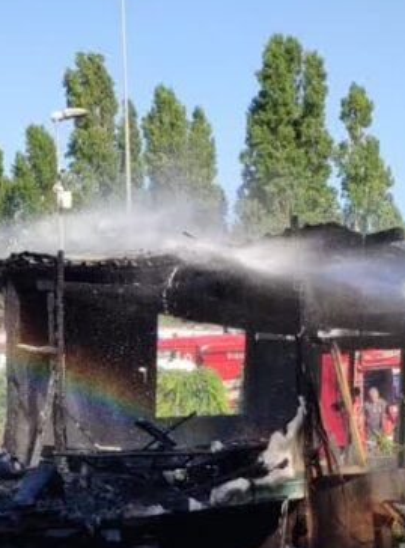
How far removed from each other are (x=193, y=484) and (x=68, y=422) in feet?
11.3

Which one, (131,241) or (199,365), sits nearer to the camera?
(131,241)

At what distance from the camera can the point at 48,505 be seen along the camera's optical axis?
8.85 m

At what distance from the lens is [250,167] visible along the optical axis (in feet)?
129

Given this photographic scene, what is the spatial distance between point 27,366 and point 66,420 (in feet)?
2.86

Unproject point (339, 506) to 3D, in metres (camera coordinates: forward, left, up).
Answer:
(9.36, -1.37, -2.32)

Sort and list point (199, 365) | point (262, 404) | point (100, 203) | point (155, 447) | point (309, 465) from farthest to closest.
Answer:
point (100, 203) > point (199, 365) > point (262, 404) > point (155, 447) > point (309, 465)

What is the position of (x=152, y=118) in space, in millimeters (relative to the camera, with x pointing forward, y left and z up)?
(44020, 2116, 6732)

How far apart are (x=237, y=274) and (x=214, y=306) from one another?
7.79 ft

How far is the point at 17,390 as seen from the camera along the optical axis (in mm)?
12809

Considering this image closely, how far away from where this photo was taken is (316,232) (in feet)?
32.3

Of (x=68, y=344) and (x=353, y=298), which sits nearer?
(x=353, y=298)

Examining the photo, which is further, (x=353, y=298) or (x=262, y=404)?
(x=262, y=404)

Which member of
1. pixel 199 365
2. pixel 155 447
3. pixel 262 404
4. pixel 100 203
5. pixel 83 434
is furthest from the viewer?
pixel 100 203

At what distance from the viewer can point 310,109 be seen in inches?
1550

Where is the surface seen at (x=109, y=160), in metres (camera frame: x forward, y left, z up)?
(43.45, 4.00, 4.83)

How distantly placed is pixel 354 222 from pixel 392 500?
31.4 m

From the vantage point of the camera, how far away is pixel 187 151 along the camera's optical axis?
144 ft

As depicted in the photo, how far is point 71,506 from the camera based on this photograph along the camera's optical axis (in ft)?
29.2

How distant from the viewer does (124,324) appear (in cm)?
1399

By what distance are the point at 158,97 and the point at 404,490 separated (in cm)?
3562

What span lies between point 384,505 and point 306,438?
1.10 metres

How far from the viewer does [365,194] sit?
132 ft
